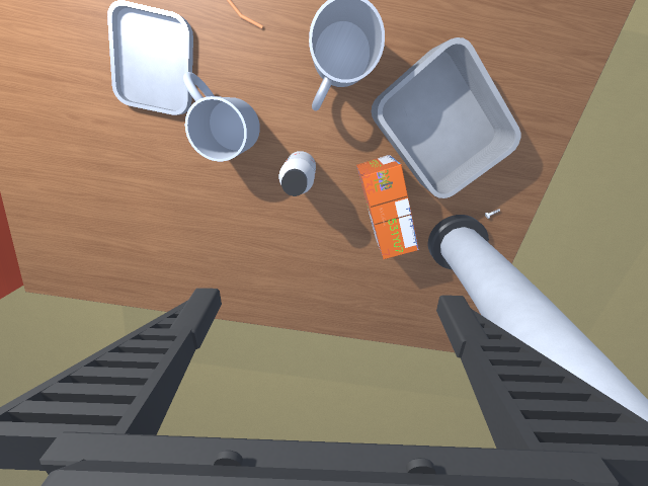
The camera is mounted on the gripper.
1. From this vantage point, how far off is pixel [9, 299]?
Approximately 128.9 cm.
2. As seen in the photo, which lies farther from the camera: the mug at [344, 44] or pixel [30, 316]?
Pixel [30, 316] is the more distant one.
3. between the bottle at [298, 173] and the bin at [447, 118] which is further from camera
The bin is farther.
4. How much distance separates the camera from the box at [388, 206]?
Depth: 40.7 cm.
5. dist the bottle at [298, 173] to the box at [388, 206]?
About 12.5 cm.
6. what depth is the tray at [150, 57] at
Close to 40.9 cm.
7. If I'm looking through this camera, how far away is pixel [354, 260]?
Pixel [354, 260] sits about 53.1 cm away.
